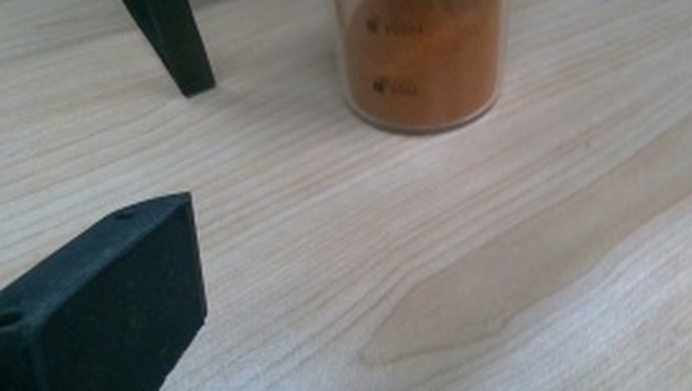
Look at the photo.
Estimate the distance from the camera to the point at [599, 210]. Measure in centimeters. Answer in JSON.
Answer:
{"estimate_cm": 13.3}
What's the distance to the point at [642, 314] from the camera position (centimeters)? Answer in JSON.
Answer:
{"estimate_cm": 11.2}
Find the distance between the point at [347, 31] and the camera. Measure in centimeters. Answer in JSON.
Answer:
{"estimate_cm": 14.6}
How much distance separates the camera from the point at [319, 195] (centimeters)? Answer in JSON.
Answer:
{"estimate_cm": 14.9}
